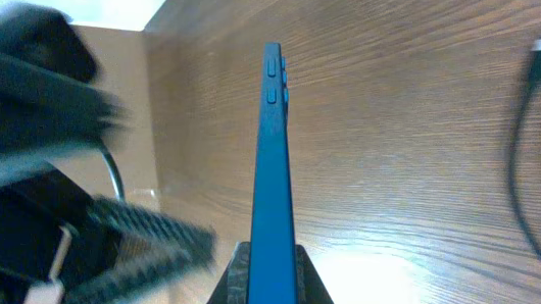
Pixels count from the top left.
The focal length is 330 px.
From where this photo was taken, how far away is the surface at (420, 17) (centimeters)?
24.6cm
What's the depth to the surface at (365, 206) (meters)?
0.307m
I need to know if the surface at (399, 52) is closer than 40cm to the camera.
yep
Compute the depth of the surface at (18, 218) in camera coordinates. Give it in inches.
6.0in
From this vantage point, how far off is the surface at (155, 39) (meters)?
0.788m
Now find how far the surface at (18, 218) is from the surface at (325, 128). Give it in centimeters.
26.2cm
